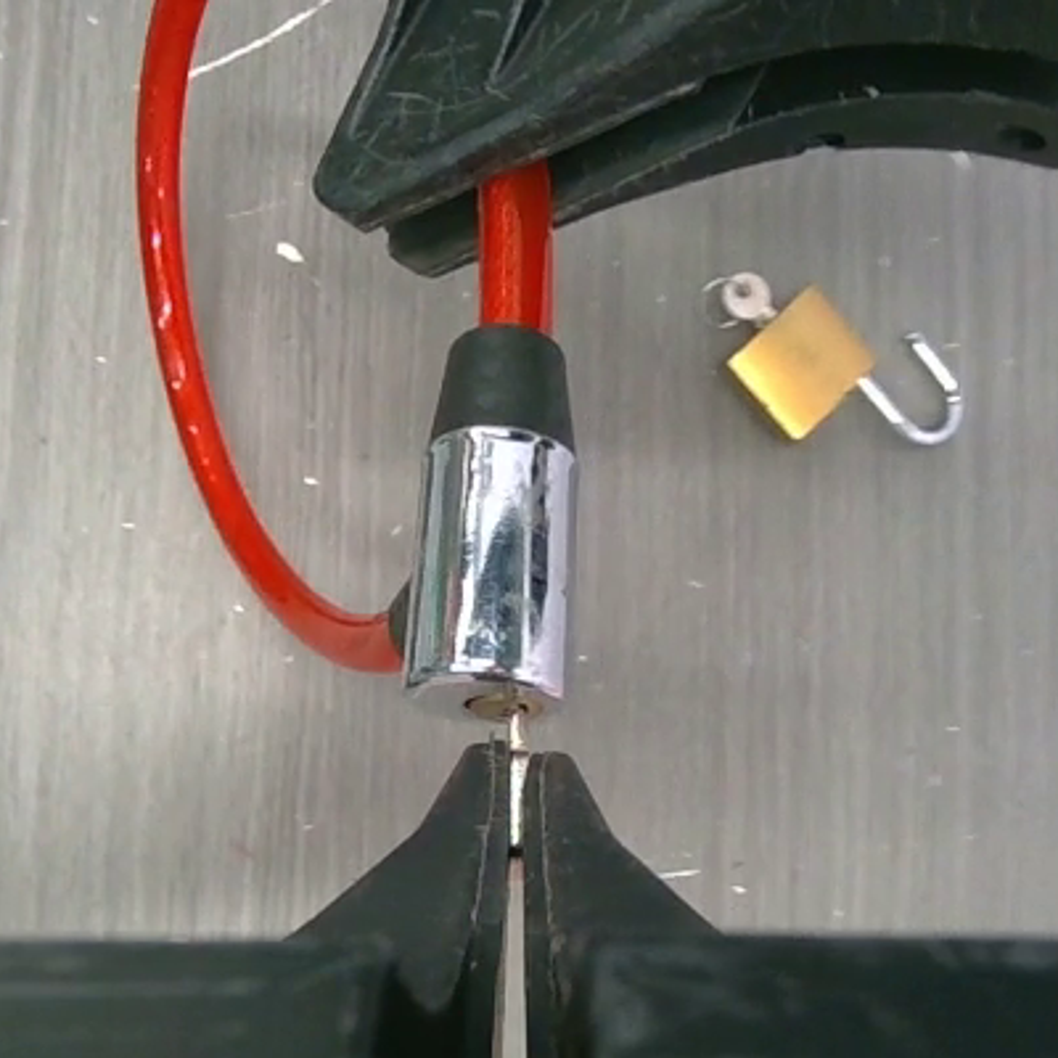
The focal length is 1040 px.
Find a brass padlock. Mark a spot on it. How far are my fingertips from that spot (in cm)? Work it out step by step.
Where the fingertips would meet: pixel (518, 771), depth ≈ 14.9 cm
Brass padlock: pixel (808, 358), depth ≈ 38.0 cm
Ahead = object depth - fingertip depth = 38.0 - 14.9 = 23.1 cm
Right of the fingertips ≈ 10.3 cm
Down from the fingertips ≈ -12.4 cm
Distance = √(ahead² + right² + down²) = √(23.1² + 10.3² + (-12.4)²) = 28.2 cm
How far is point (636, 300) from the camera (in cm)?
38.4
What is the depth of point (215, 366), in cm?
34.8
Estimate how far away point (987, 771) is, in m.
0.408
